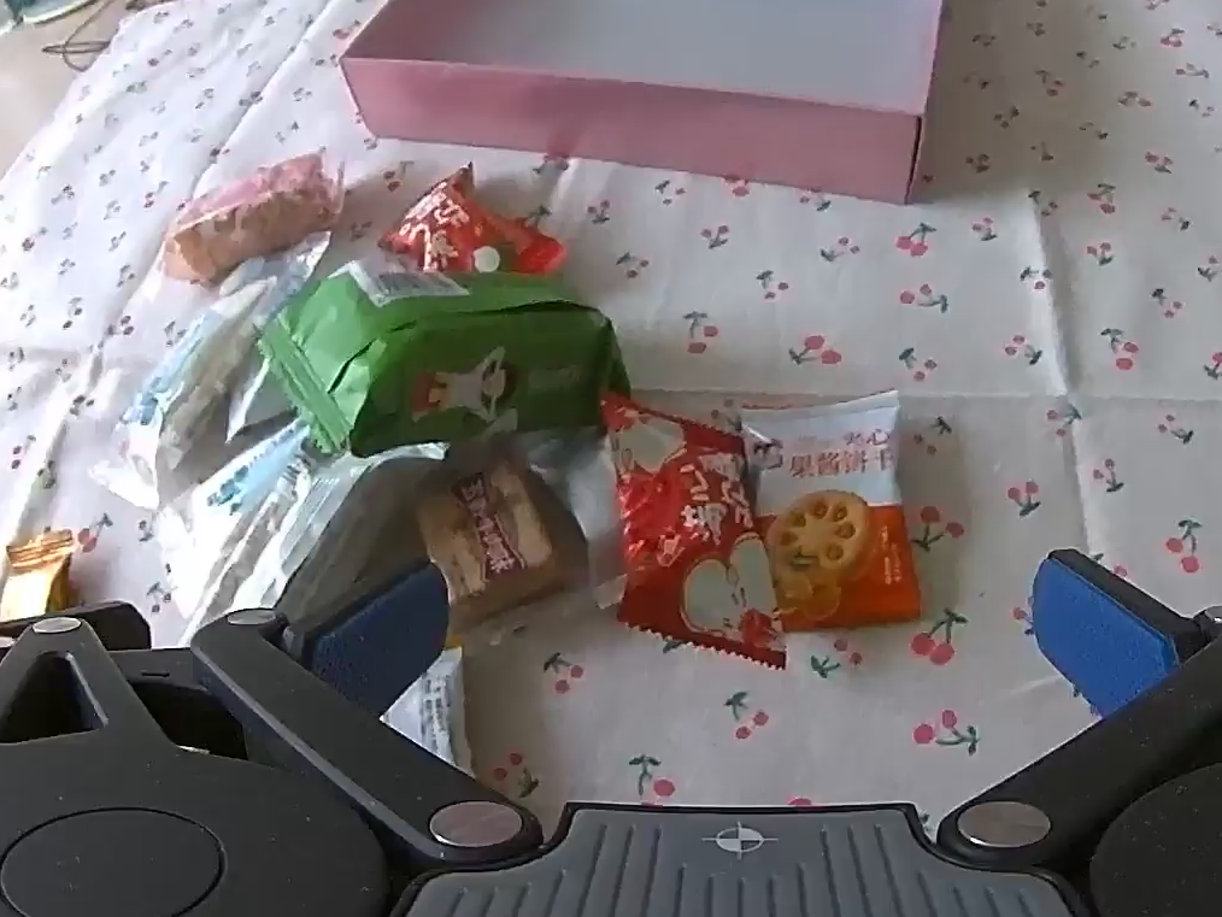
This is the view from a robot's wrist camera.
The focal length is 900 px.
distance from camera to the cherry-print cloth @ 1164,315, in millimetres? 313 mm
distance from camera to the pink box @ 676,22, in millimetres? 437 mm
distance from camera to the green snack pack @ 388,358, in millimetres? 216 mm
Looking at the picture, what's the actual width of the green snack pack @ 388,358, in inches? 1.9 in
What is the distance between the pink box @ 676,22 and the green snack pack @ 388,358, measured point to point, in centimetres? 28.3 cm
